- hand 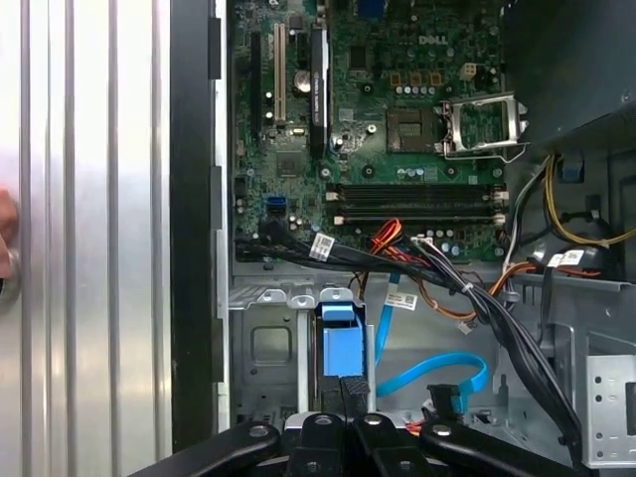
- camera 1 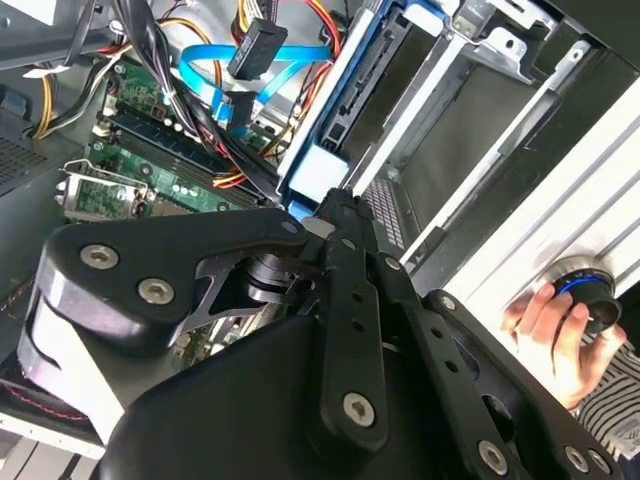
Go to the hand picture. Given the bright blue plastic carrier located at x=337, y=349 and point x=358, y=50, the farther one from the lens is point x=358, y=50.
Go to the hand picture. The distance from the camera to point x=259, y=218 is 34.9 centimetres.
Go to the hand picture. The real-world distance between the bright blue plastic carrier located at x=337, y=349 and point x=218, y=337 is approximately 6.3 centimetres.
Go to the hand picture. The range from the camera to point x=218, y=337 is 19.7 centimetres.
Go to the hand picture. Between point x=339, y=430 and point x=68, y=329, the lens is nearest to point x=339, y=430.
